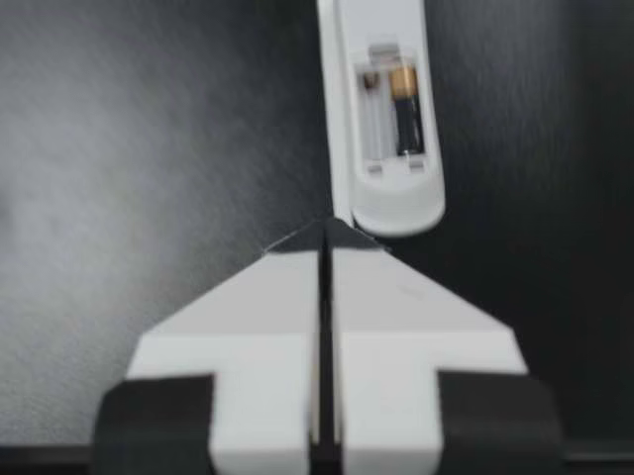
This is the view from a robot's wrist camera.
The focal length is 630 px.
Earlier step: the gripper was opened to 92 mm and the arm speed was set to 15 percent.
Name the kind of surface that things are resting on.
A dark, smooth surface

Depth to the remote seen at 395,203, please.
31.1 centimetres.

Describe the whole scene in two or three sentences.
A white device, which looks like a remote control, lies with its battery compartment open and facing up. A black and gold battery sits in the right slot, while the left slot looks empty. The white and black jaws of a gripper reach in from the bottom of the view, over a dark surface.

Based on this photo, what's the distance between the surface at 237,44 and the surface at 435,178?
13.6 centimetres.

Based on this photo, what's the distance between the surface at 343,117 and the surface at 160,133?
10.0 centimetres.

Distance between the battery seen at 403,110 and the remote seen at 395,203 please
4.6 centimetres.

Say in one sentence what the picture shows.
A gripper points toward a white remote-like device whose open compartment holds one battery.

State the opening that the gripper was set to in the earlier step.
92 mm

